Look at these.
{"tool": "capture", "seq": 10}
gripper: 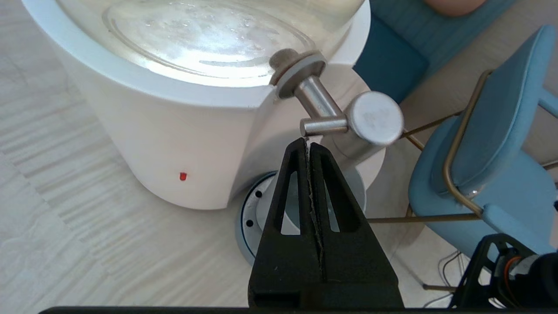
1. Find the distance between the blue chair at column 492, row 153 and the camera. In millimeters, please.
Looks like 586 millimeters.
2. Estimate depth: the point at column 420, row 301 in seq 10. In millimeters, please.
Its depth is about 1073 millimeters.
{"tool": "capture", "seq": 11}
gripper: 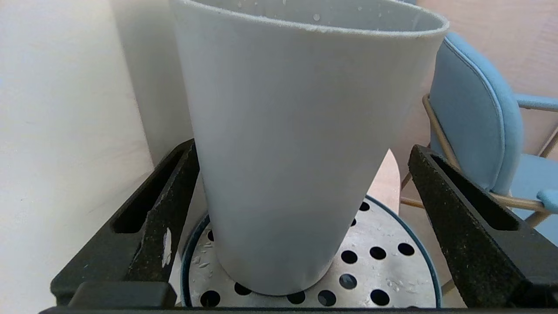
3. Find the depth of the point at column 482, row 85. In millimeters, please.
About 551 millimeters from the camera.
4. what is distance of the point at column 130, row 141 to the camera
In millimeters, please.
106 millimeters, roughly.
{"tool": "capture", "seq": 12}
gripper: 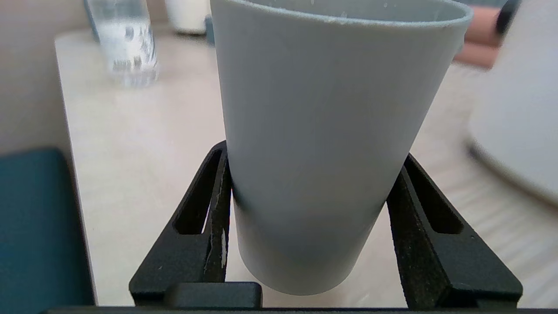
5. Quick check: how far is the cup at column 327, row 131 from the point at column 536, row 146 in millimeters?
Just about 225 millimeters.
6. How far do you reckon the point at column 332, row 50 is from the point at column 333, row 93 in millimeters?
Around 11 millimeters.
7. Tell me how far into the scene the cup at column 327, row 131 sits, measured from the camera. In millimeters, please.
I'd say 78 millimeters.
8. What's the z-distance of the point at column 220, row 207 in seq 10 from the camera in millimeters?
It's 346 millimeters away.
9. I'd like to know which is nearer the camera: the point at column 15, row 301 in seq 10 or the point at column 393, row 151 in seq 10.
It looks like the point at column 15, row 301 in seq 10 is nearer.
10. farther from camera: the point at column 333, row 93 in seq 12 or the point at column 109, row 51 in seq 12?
The point at column 109, row 51 in seq 12, it's more distant.
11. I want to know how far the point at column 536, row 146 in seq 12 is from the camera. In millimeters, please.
Depth: 211 millimeters.
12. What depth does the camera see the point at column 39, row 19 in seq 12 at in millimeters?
766 millimeters or so.
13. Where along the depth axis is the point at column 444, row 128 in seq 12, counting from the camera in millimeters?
Its depth is about 330 millimeters.
